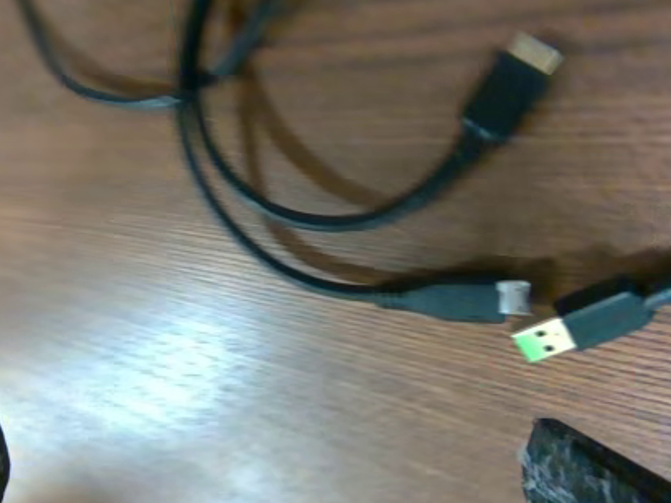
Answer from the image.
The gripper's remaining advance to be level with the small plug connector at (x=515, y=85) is 0.079 m.
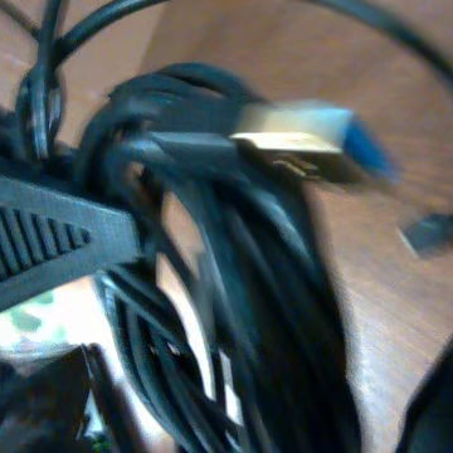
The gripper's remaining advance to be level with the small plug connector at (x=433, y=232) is 0.138 m.
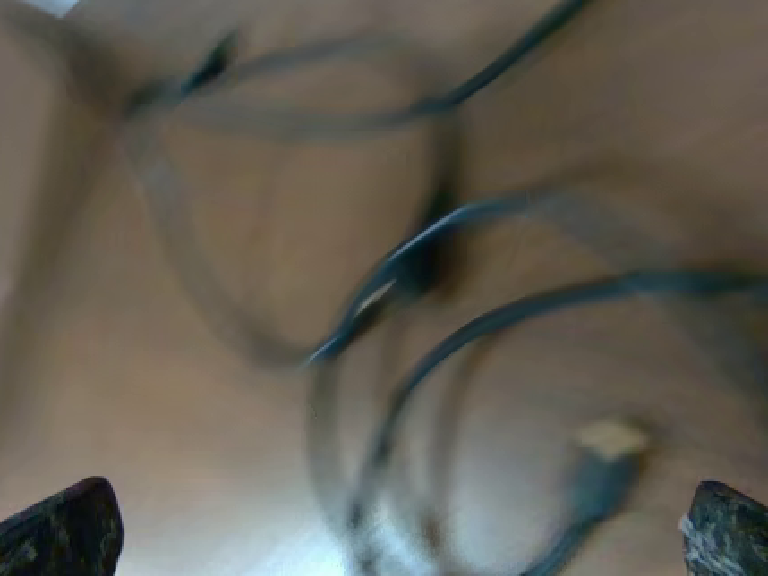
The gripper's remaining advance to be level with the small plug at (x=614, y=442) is 0.070 m.
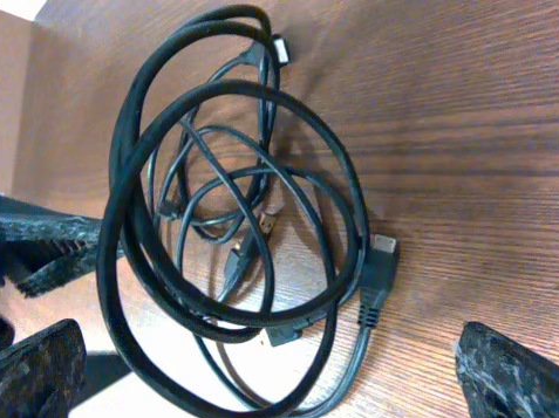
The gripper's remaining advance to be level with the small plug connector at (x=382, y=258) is 0.085 m.
